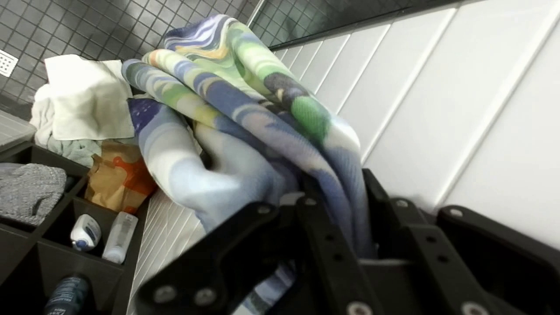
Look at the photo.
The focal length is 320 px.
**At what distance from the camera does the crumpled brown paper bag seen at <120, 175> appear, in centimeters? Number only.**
103.6

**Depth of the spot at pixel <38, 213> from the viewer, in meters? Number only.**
0.849

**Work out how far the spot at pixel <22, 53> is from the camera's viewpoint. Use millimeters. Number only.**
1153

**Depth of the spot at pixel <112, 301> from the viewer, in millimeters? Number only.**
711

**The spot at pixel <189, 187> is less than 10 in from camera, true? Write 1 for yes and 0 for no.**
1

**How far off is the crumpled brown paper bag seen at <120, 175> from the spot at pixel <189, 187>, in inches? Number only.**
39.6

